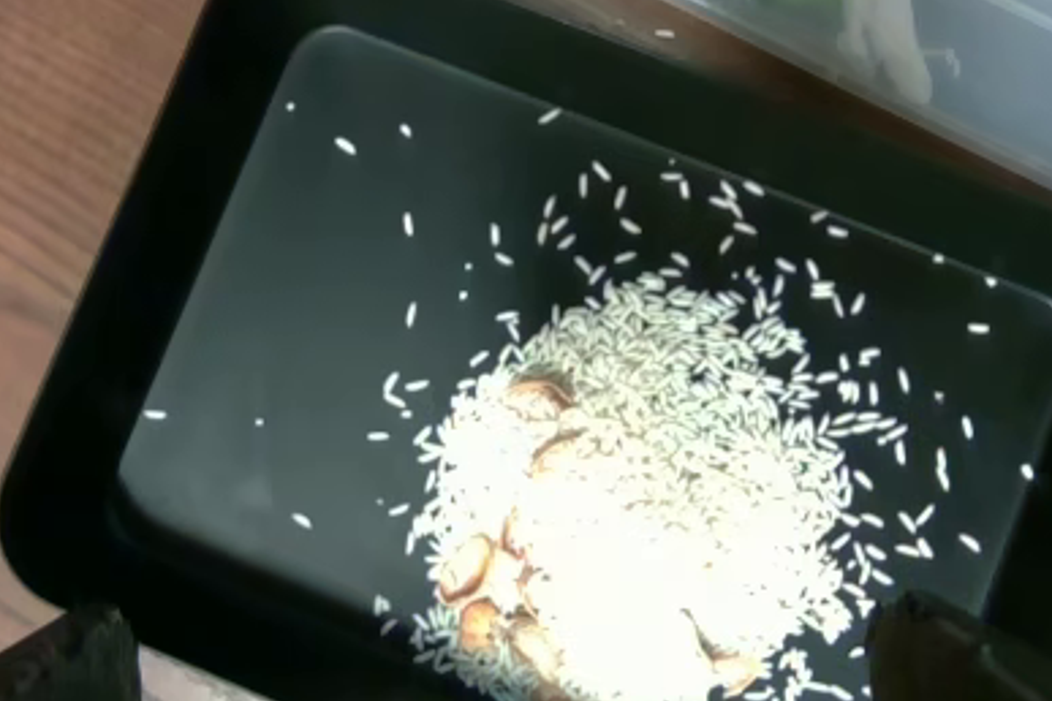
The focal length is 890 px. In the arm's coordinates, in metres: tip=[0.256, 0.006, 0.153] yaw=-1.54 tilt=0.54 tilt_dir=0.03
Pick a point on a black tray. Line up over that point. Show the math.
Black tray: pixel (346, 47)
Spot straight below the gripper: (494, 499)
Error right in the image ≈ -0.045 m
Error up in the image ≈ 0.134 m
Image right, in the arm's axes = (cos(yaw), sin(yaw)) = (cos(-1.54), sin(-1.54)) = (0.031, -1.000)
Image up, in the arm's axes = (-sin(yaw), cos(yaw)) = (1.000, 0.031)
Move = error right × image right + error up × image up = -0.045 × (0.031, -1.000) + 0.134 × (1.000, 0.031) = (0.133, 0.049) m
Target = tip + move = (0.256, 0.006) + (0.133, 0.049) = (0.389, 0.055) m
Distance to move = √(0.133² + 0.049²) = 0.142 m
Lined up before the move (within 0.02 m)? 0.142 ≥ 0.02, so no
